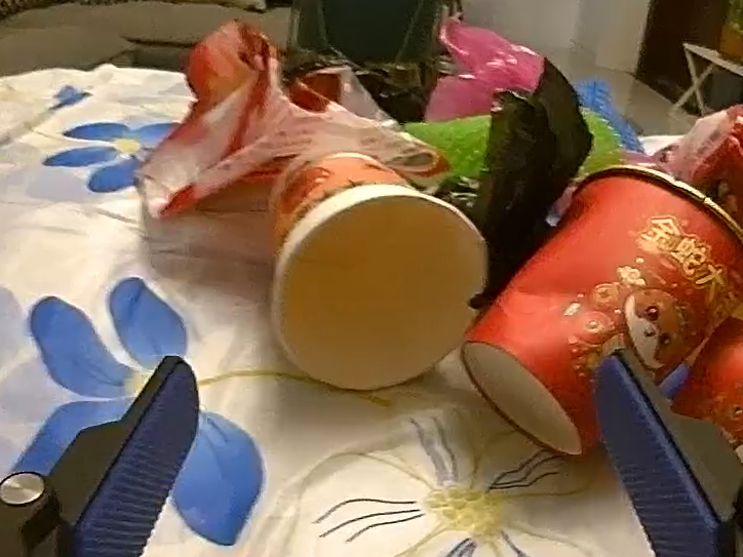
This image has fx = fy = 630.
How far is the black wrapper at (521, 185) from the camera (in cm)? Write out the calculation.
True size ≈ 3.3 cm
Endpoints: (479, 175), (562, 196)
Apparent size = sqrt((562 - 479)^2 + (196 - 175)^2) = 86 px
Depth = focal length * true size / apparent size = 630 * 3.3 / 86 = 24.2 cm
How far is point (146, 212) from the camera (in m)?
0.261
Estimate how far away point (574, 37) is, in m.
4.875
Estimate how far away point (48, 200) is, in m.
0.253
